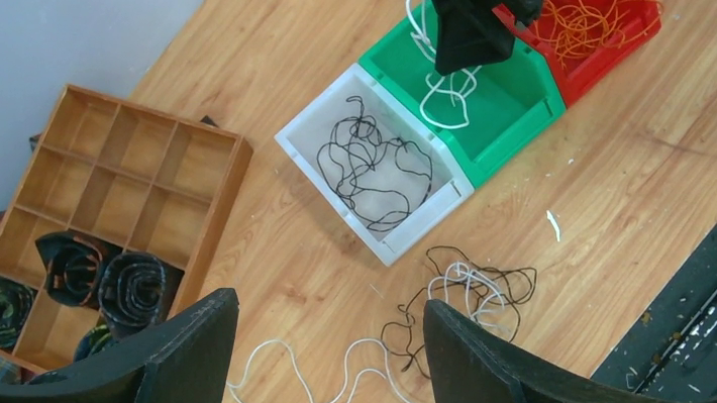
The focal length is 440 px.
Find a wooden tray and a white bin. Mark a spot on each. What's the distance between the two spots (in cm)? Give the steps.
Wooden tray: at (134, 176), depth ≈ 54.3 cm
White bin: at (300, 138), depth ≈ 49.1 cm
Difference across the image ≈ 21.3 cm
Depth difference = 54.3 - 49.1 = 5.2 cm
Total distance = √(difference across the image² + depth difference²) = √(21.3² + 5.2²) = 21.9 cm
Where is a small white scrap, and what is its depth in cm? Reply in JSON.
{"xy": [550, 216], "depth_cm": 44.8}
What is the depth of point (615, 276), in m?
0.42
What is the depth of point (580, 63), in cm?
44.8
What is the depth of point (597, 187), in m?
0.44
